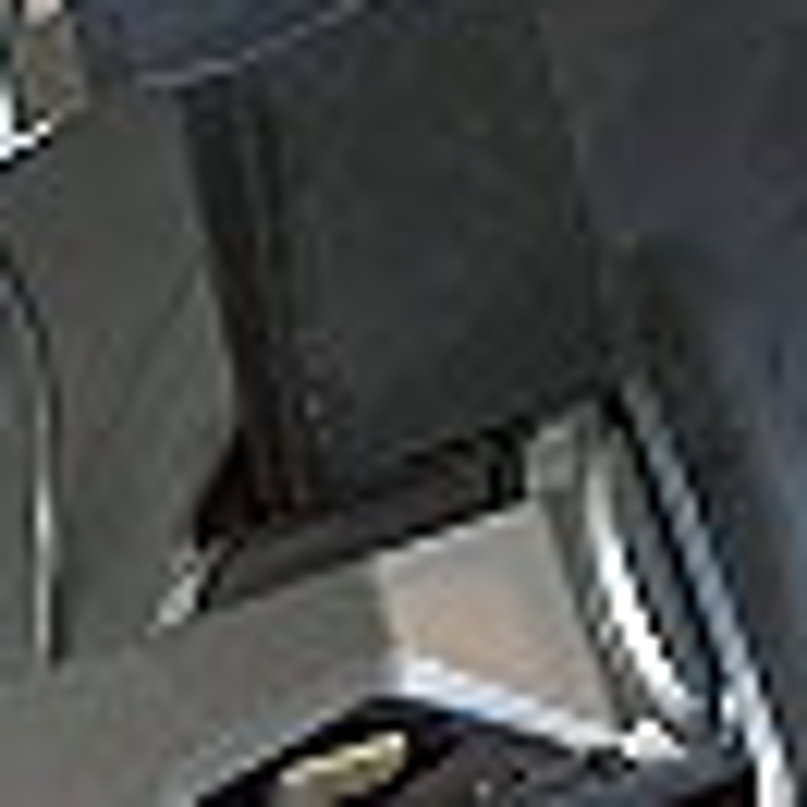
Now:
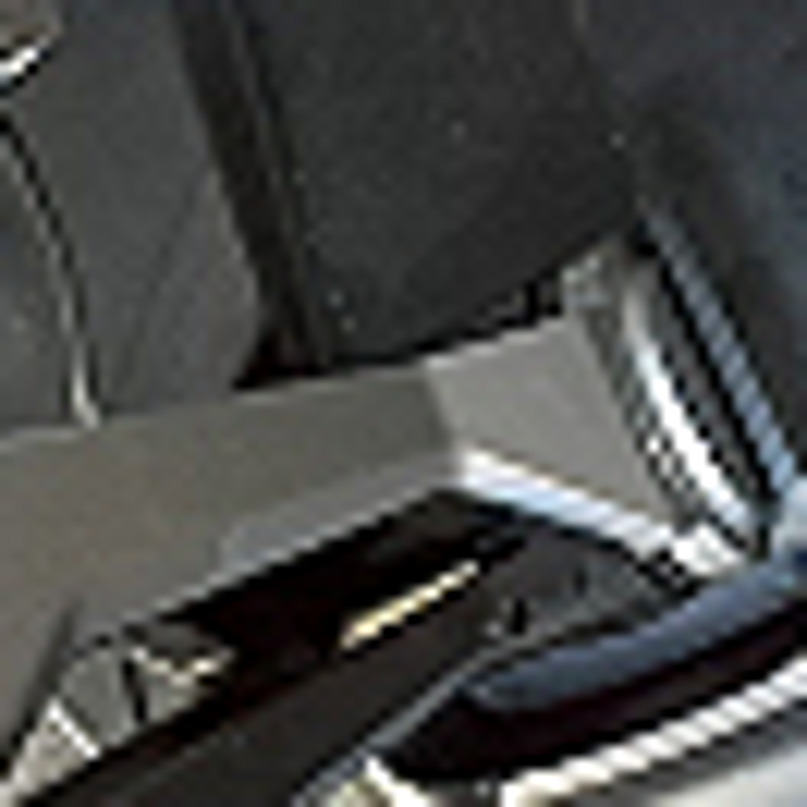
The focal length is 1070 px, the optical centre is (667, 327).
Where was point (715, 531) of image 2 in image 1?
[656, 724]
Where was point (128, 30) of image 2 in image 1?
[135, 121]
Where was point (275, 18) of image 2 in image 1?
[286, 118]
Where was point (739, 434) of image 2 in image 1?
[690, 605]
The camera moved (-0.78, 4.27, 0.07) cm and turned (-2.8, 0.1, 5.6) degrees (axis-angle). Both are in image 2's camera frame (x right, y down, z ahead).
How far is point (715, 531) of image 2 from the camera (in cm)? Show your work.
In image 1: (656, 724)
Lens distortion: small
Corrected for the turn = (656, 724) rotated by (2.8, -0.1, -5.6) degrees = (690, 665)
Parallax in y = 665 - 531 = 134 px
Pixels from centre = 665 - 327 = 338 px
Depth = (focal length * move down - pixels from centre * move ahead) / parallax = (1070 * 4.27 - 338 * 0.07) / 134 = (4568.9 - 23.66) / 134 = 4545.24 / 134 = 33.9 cm
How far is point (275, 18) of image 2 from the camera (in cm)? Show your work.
In image 1: (286, 118)
Lens distortion: small
Corrected for the turn = (286, 118) rotated by (2.8, -0.1, -5.6) degrees = (259, 102)
Parallax in y = 102 - 18 = 84 px
Pixels from centre = 102 - 327 = -225 px
Depth = (focal length * move down - pixels from centre * move ahead) / parallax = (1070 * 4.27 - (-225) * 0.07) / 84 = (4568.9 - (-15.75)) / 84 = 4584.65 / 84 = 54.6 cm
